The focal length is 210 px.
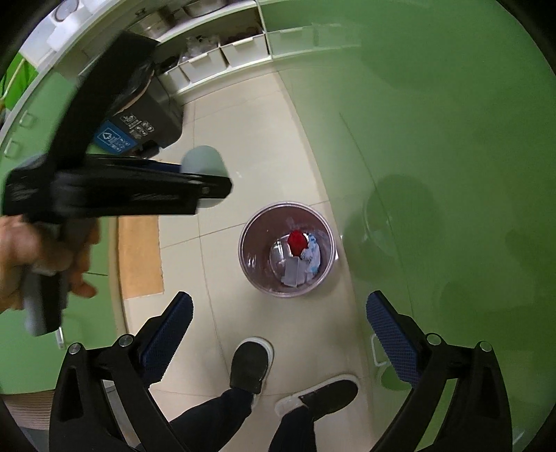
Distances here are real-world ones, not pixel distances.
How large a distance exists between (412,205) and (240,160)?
697mm

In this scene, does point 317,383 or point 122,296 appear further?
point 122,296

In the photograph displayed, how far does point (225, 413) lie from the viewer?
14.90 inches

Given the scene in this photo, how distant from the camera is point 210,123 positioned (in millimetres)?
826

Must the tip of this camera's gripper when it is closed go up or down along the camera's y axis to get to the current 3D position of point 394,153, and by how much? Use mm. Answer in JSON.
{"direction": "up", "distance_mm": 110}

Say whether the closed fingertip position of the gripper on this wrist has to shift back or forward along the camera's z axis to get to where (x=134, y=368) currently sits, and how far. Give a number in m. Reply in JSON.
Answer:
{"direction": "back", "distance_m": 0.080}

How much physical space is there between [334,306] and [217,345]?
0.41 metres

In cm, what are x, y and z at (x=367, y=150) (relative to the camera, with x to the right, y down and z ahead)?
(10.1, -10.0, 22.1)

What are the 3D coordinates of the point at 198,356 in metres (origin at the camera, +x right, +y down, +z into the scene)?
(-0.292, 0.427, 0.633)

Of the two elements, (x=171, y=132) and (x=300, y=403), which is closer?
(x=300, y=403)

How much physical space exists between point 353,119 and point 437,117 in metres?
0.16

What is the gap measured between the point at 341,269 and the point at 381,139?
49.1 centimetres

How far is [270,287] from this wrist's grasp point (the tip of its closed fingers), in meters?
0.41

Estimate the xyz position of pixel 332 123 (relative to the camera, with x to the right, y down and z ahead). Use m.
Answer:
(0.089, -0.195, 0.325)

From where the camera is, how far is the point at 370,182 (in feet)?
0.80

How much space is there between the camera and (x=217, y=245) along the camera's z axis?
0.70 meters

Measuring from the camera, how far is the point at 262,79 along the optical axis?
0.84 metres

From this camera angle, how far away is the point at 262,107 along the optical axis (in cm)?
79.7

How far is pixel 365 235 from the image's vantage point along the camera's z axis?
340 millimetres

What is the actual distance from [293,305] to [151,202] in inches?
23.03

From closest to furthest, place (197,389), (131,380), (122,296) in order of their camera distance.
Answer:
1. (131,380)
2. (197,389)
3. (122,296)

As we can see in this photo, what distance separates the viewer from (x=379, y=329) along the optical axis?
88mm

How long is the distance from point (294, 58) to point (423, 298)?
0.54m

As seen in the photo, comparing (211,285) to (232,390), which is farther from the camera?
(211,285)

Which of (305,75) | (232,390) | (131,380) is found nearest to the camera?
(131,380)

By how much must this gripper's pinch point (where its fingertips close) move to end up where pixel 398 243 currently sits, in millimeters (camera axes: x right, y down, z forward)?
(129, -28, 82)

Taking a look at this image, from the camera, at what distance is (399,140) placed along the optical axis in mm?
143
